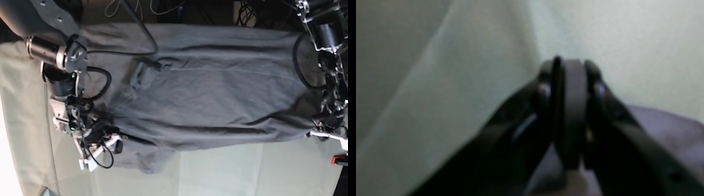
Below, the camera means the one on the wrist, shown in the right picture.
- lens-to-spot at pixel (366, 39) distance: 21.8 centimetres
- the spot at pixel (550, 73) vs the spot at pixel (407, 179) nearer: the spot at pixel (550, 73)
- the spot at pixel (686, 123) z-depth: 20.5 centimetres
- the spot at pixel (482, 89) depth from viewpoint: 21.2 centimetres
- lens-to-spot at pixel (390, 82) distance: 21.1 centimetres
